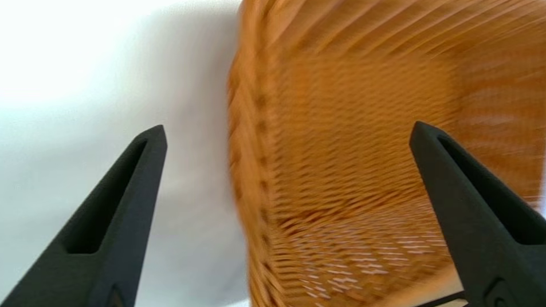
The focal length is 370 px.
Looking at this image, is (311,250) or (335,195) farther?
(335,195)

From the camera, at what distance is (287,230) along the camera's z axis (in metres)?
0.28

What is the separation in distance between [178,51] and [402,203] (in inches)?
9.05

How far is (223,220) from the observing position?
0.27 meters

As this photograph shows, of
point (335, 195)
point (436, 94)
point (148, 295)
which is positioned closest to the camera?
point (148, 295)

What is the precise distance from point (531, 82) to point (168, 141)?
297 mm

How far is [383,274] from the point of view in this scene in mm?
256

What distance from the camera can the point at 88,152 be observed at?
0.21 meters

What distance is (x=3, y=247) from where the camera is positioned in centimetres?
19.7

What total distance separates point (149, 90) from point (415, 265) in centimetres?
21.9

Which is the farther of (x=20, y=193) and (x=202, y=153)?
(x=202, y=153)

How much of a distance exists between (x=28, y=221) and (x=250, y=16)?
165mm

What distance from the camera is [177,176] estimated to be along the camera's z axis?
0.25 m

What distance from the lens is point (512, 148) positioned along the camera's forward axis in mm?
328

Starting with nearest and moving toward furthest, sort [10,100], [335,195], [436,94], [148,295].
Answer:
[10,100] < [148,295] < [335,195] < [436,94]

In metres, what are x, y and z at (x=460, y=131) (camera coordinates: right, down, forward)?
(0.182, -0.021, 0.360)

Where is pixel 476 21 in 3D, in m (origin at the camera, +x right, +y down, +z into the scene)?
(0.154, -0.100, 0.281)

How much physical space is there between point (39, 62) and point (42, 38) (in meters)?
0.01

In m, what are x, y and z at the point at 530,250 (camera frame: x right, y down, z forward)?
(0.054, 0.020, 0.077)

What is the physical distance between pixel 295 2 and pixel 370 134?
0.545 feet

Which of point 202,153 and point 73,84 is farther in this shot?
point 202,153

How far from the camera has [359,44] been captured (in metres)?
0.28

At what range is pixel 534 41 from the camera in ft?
1.00
